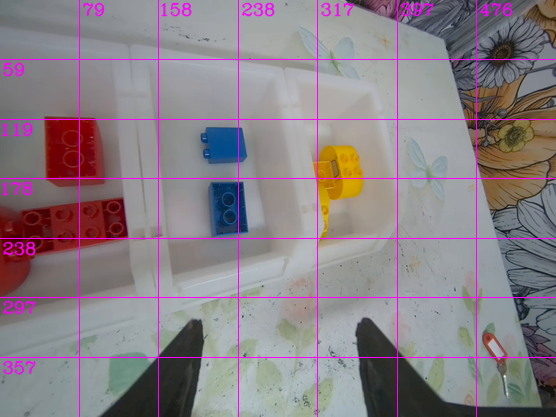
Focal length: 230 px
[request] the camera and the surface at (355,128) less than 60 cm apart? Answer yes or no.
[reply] yes
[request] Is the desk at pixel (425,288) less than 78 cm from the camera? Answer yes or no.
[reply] yes
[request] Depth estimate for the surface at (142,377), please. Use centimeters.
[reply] approx. 6.8 cm
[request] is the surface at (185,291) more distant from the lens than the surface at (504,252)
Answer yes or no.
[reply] no
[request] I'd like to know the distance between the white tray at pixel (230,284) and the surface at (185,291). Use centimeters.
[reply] approx. 3.6 cm
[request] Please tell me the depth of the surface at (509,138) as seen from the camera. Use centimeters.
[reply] approx. 48.9 cm
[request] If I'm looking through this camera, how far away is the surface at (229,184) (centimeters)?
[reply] approx. 22.7 cm
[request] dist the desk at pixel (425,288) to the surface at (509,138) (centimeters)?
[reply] approx. 39.7 cm
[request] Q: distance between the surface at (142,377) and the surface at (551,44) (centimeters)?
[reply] approx. 73.7 cm
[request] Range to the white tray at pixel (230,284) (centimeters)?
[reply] approx. 20.2 cm
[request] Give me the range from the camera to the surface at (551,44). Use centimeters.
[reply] approx. 42.4 cm
